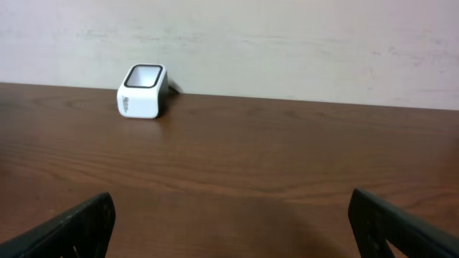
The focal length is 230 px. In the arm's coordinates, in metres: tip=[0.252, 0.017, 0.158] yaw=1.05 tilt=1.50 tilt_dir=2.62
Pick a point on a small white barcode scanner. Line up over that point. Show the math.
Small white barcode scanner: at (142, 90)
Where the gripper would land: below the image
Gap right in the image ~ -0.175 m
Gap up in the image ~ 0.386 m
Image right, in the arm's axes = (cos(yaw), sin(yaw)) = (cos(1.05), sin(1.05)) = (0.498, 0.867)
Image up, in the arm's axes = (-sin(yaw), cos(yaw)) = (-0.867, 0.498)
Move = gap right * image right + gap up * image up = -0.175 * (0.498, 0.867) + 0.386 * (-0.867, 0.498) = (-0.422, 0.041) m
New position = tip + move = (0.252, 0.017) + (-0.422, 0.041) = (-0.170, 0.058) m
Distance to move = sqrt((-0.422)**2 + 0.041**2) = 0.424 m
Lined up already (within 0.02 m)? 0.424 >= 0.02, so no
